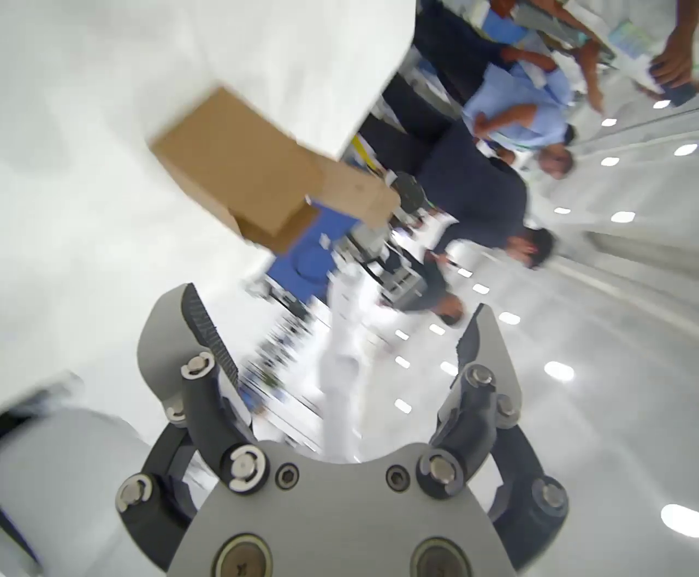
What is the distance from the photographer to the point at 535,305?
5.751 m

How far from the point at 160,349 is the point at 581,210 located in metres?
6.859

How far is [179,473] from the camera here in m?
0.077

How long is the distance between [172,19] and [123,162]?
0.099 metres

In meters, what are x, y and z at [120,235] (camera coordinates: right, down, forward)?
(-0.197, -0.053, 0.225)

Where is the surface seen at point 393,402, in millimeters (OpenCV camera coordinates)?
(1440, 2893, 7037)

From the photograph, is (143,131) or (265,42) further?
(265,42)

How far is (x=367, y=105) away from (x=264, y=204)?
1.466 ft

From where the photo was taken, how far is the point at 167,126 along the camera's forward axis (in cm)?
19.3

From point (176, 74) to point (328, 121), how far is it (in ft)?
0.971

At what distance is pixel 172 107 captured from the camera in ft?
0.609

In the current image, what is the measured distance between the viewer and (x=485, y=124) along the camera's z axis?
67.52 inches

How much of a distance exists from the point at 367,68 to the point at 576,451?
232.36 inches

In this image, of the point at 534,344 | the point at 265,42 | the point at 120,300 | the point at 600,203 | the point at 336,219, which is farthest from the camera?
the point at 534,344

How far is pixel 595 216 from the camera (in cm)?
450.6

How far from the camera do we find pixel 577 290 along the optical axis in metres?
5.101

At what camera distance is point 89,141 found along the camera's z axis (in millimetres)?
152

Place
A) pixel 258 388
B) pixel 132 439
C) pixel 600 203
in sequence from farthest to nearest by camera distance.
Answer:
pixel 258 388, pixel 600 203, pixel 132 439

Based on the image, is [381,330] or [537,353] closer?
[537,353]

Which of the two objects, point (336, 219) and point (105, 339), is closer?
point (105, 339)

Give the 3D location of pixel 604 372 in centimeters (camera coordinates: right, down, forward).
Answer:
(439.8, 127.6, 404.9)

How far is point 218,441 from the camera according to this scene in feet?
0.205

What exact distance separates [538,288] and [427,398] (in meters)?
3.662
